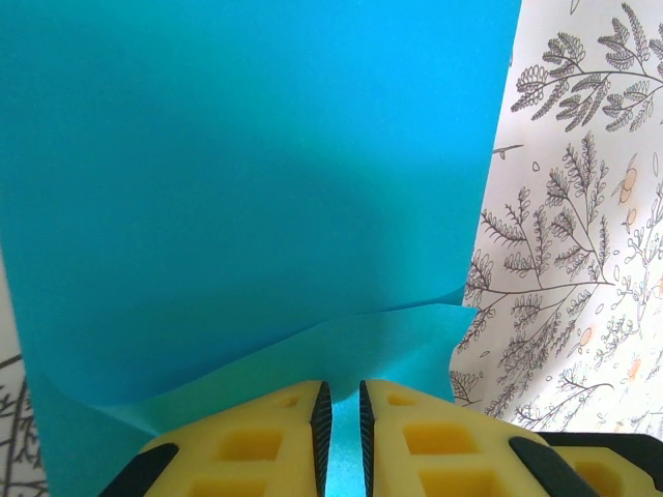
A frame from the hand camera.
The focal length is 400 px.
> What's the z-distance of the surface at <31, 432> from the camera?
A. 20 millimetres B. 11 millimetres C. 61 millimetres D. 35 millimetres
C
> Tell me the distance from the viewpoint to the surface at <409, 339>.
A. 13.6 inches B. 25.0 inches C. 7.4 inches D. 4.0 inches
D
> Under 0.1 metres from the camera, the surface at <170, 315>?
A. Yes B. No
A
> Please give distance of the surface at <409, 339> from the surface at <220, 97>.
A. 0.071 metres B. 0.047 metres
A
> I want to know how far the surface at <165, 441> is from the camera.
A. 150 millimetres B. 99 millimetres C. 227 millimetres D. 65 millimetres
D
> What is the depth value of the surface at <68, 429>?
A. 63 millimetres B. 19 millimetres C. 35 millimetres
A
